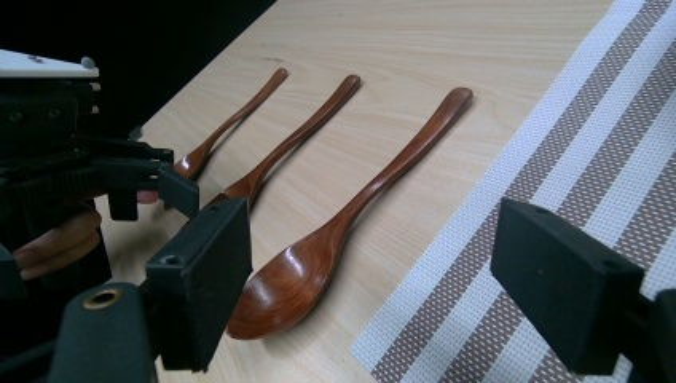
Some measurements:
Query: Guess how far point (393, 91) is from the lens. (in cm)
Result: Estimated at 25.0cm.
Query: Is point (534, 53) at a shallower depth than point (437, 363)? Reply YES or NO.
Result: NO
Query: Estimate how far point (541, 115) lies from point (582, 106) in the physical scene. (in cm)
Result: Close to 1.8cm.
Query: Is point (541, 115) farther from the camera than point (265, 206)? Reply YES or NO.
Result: NO
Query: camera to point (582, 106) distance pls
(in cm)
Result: It's about 16.5cm away.
